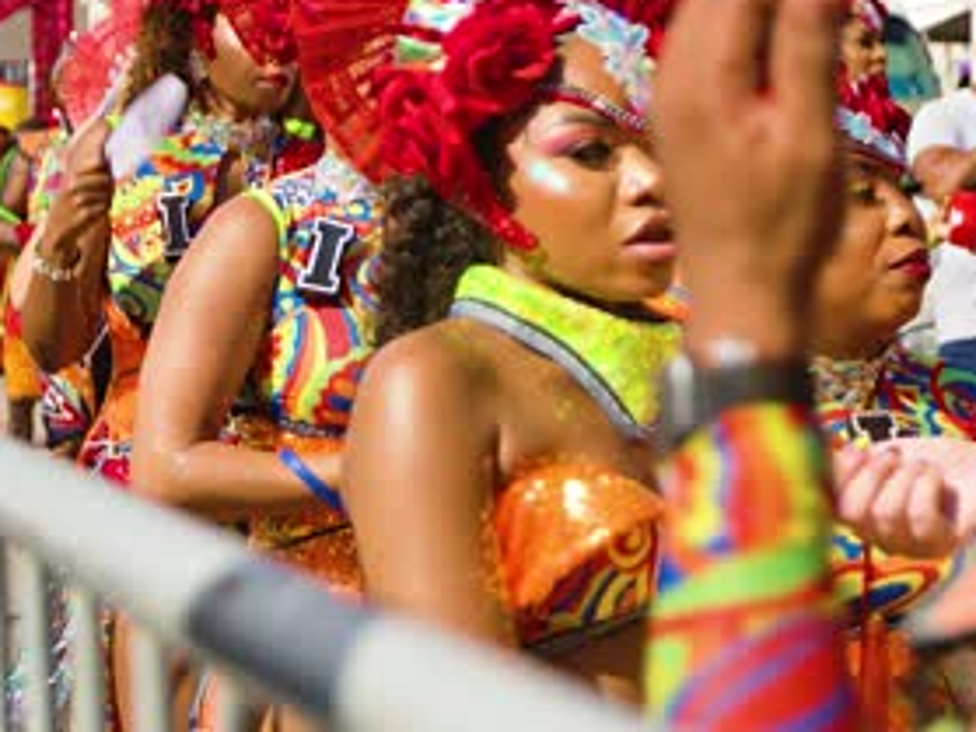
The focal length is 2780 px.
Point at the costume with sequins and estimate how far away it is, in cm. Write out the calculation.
Pixel: (313, 351)
Edges: (302, 569), (327, 152)
Size in the image = √((327 − 302)² + (569 − 152)²) = 418 px
True size ≈ 43.2 cm
Depth = focal length × true size ÷ size in the image = 2780 × 43.2 ÷ 418 = 287.3 cm
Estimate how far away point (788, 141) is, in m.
1.568
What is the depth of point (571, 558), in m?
2.183
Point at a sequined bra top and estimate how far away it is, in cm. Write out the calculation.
Pixel: (575, 502)
Edges: (568, 299), (585, 639)
Size in the image = √((585 − 568)² + (639 − 299)²) = 340 px
True size ≈ 26.9 cm
Depth = focal length × true size ÷ size in the image = 2780 × 26.9 ÷ 340 = 219.9 cm
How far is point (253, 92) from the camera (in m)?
3.405
